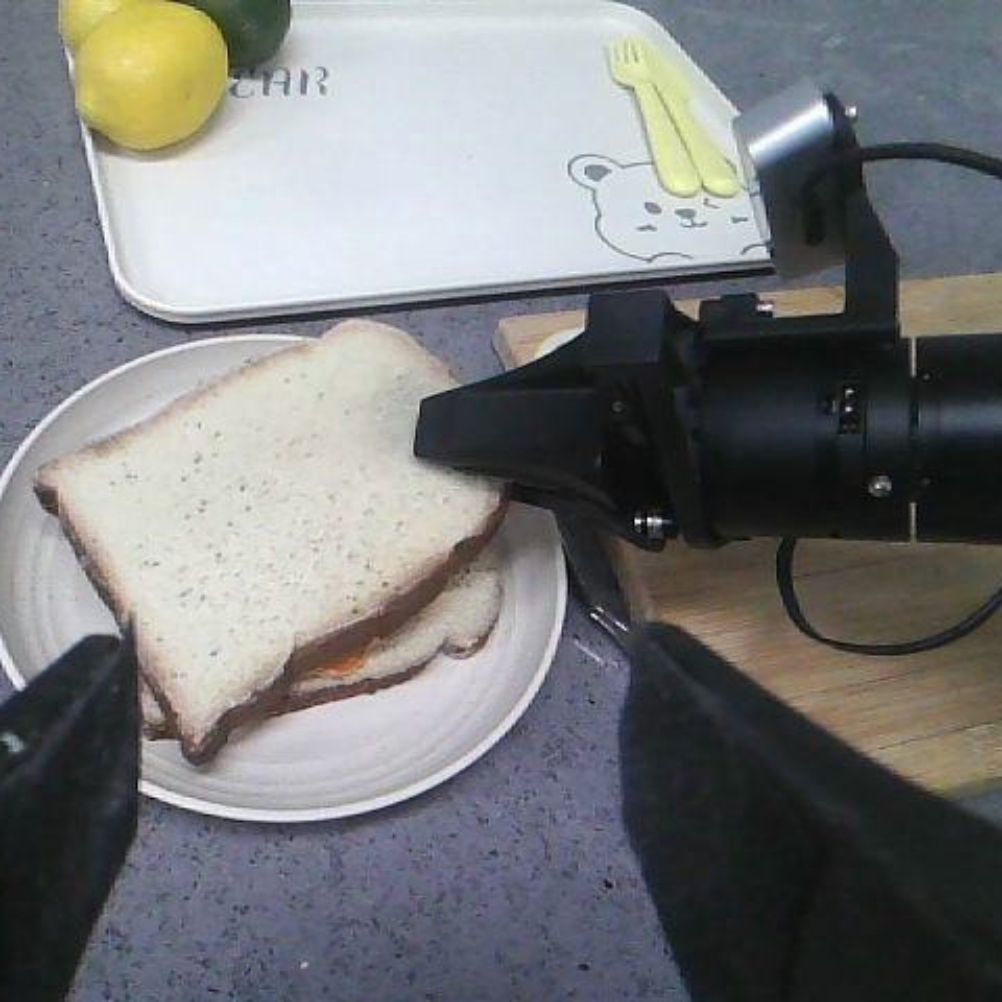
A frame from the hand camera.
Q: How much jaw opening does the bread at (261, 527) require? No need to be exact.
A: 4 in.
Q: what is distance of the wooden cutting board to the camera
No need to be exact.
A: 14 in.
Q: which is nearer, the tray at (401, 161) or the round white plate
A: The round white plate.
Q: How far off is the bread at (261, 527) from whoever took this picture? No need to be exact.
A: 13 in.
